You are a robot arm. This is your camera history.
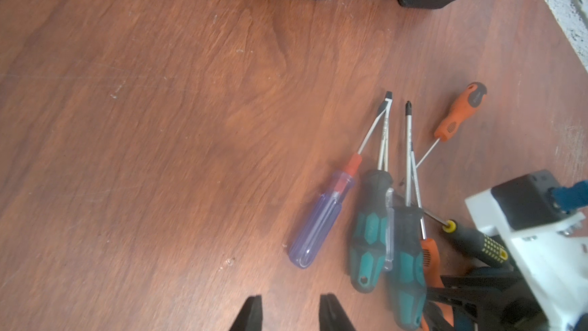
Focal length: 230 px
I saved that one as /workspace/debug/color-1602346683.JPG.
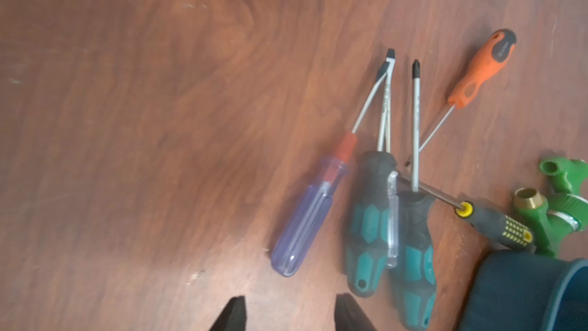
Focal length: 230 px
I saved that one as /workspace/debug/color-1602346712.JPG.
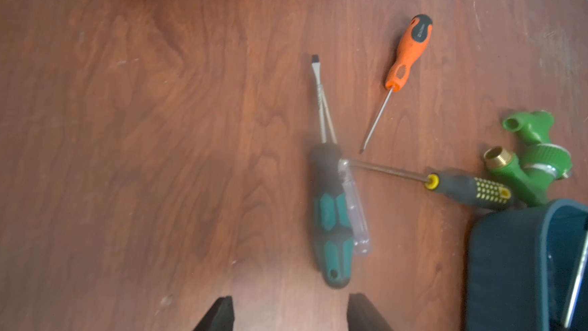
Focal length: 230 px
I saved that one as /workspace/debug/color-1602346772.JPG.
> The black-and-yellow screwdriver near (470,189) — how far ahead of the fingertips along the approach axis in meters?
0.128m
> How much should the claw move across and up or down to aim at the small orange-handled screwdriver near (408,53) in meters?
0.116m right, then 0.085m up
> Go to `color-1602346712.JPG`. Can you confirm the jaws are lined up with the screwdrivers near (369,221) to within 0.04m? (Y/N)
N
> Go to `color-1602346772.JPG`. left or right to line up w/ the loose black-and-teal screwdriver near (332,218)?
right
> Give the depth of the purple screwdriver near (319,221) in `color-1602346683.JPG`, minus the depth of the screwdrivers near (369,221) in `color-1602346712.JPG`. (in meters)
0.025m
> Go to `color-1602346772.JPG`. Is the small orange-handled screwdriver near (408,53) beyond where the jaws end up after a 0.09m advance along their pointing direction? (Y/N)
Y
